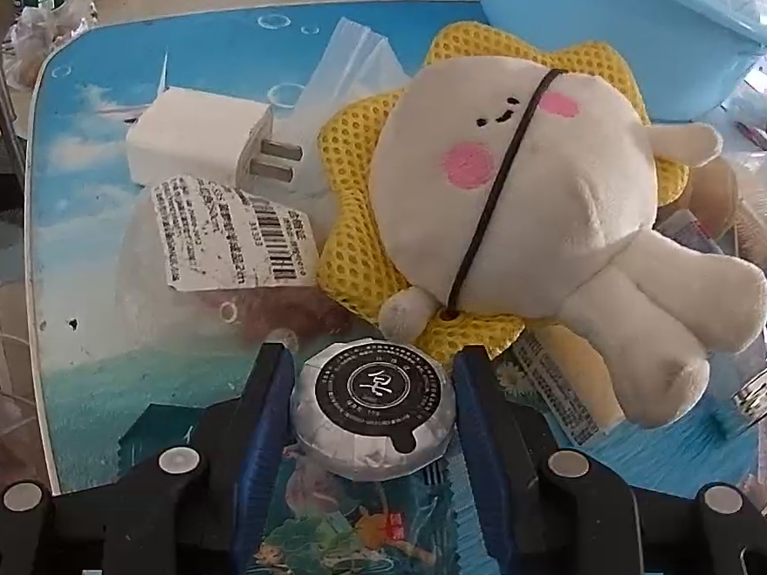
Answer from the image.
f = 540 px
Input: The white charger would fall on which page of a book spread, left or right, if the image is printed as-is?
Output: left
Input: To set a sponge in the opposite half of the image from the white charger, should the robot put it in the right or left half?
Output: right
